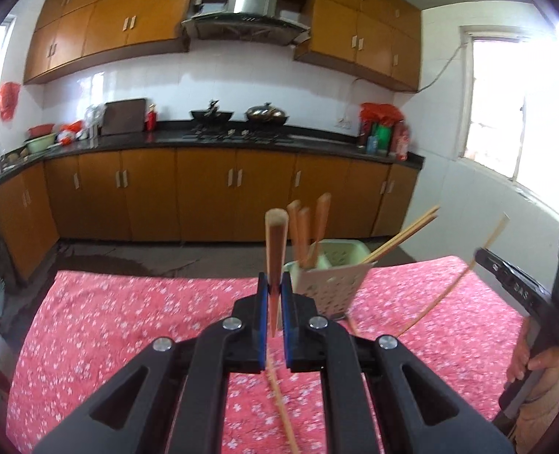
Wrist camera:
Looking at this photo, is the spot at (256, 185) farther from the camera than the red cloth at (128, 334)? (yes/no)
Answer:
yes
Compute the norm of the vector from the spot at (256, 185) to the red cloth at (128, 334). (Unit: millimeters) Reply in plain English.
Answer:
The 3D distance between the spot at (256, 185) and the red cloth at (128, 334) comes to 1169 mm.
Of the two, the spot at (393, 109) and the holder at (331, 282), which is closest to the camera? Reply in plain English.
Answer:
Between the spot at (393, 109) and the holder at (331, 282), the one closer to the camera is the holder at (331, 282).
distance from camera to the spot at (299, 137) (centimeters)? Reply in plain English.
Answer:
The spot at (299, 137) sits 168.2 cm from the camera.
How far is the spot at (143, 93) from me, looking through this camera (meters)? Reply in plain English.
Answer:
From where the picture was taken, the spot at (143, 93) is about 1.291 m away.
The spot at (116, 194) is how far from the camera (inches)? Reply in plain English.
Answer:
The distance between the lens and the spot at (116, 194) is 44.6 in.
